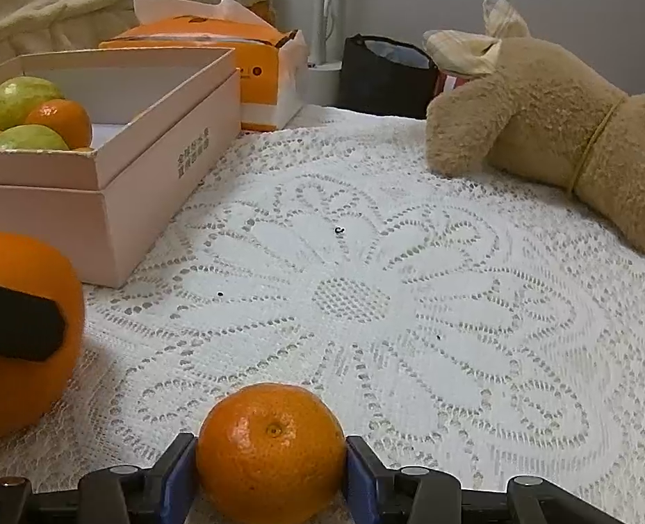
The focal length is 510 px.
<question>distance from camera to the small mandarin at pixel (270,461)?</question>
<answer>approximately 111 millimeters</answer>
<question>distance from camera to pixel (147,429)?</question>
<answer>approximately 162 millimeters</answer>
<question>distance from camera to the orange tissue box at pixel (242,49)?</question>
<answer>approximately 345 millimeters</answer>
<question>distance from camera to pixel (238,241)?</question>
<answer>approximately 258 millimeters</answer>
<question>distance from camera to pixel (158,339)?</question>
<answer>approximately 198 millimeters</answer>
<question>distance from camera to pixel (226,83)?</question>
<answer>approximately 328 millimeters</answer>
